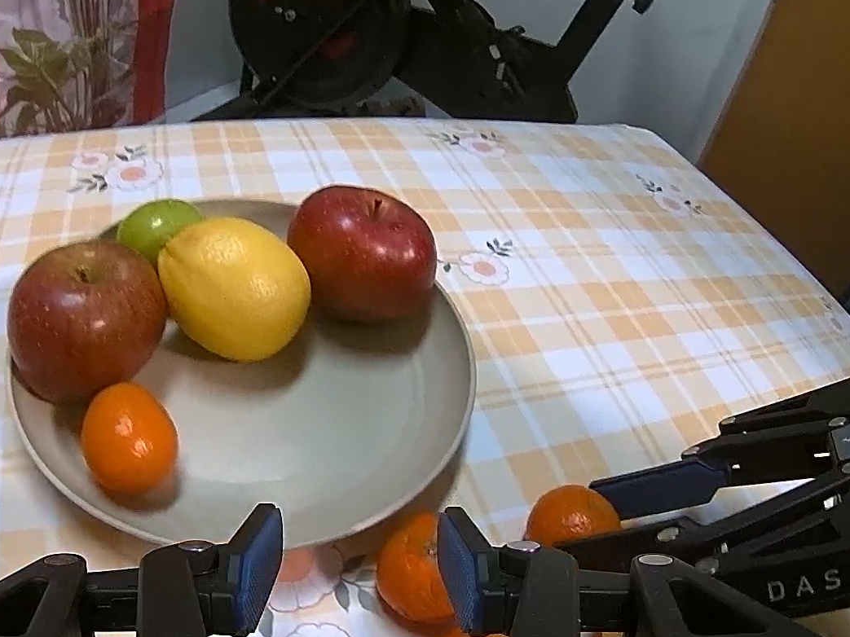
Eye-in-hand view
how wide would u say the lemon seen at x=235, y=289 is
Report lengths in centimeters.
5.4 cm.
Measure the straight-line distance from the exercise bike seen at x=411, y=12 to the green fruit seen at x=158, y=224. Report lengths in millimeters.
1132 mm.
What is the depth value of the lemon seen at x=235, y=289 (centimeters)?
22.8 cm.
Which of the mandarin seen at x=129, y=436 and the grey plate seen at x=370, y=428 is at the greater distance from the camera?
The grey plate.
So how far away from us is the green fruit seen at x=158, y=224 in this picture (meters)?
0.251 m.
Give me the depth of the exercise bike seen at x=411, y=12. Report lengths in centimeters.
111.8 cm.
